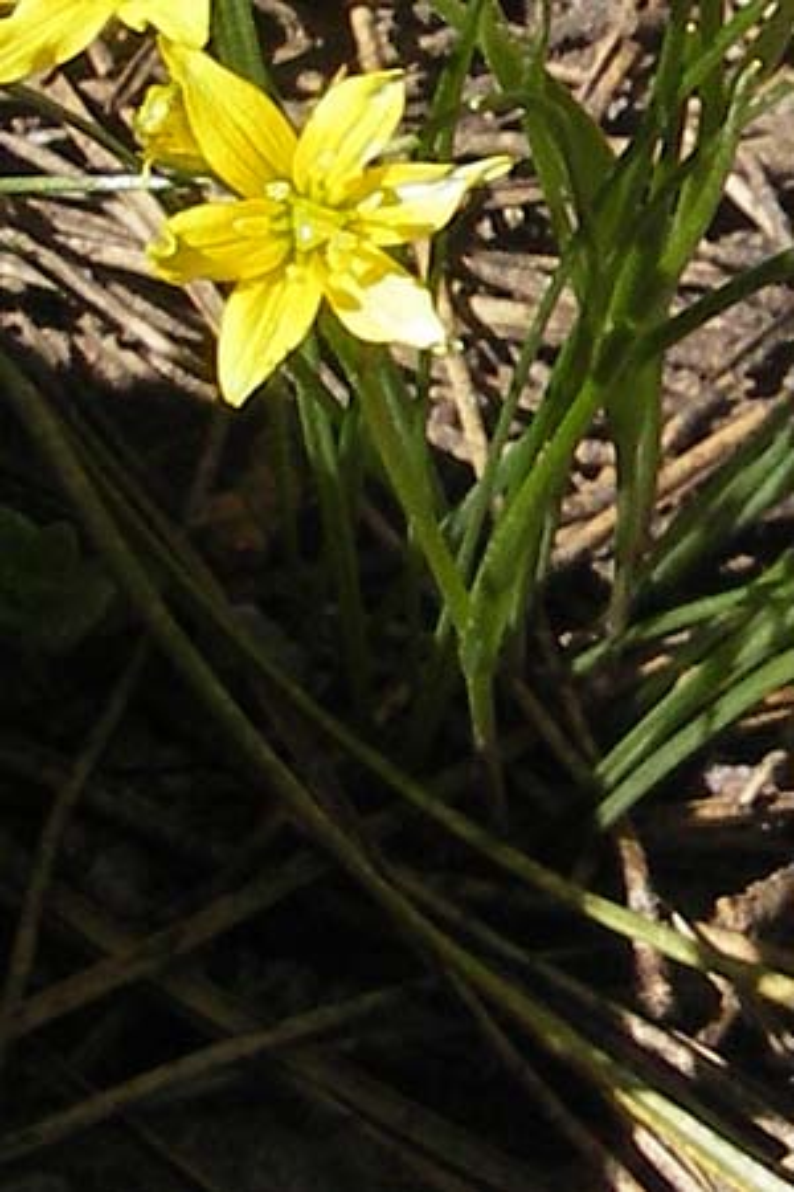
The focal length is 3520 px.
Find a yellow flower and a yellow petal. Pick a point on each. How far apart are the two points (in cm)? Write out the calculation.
Yellow flower: pixel (305, 215), depth ≈ 23.4 cm
Yellow petal: pixel (416, 197), depth ≈ 23.2 cm
Difference across the image ≈ 0.7 cm
Depth difference = 23.4 - 23.2 = 0.2 cm
Straight-line distance = √(difference across the image² + depth difference²) = √(0.7² + 0.2²) = 0.7 cm
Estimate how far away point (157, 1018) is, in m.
0.291
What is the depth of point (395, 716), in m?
0.303
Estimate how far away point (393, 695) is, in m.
0.303
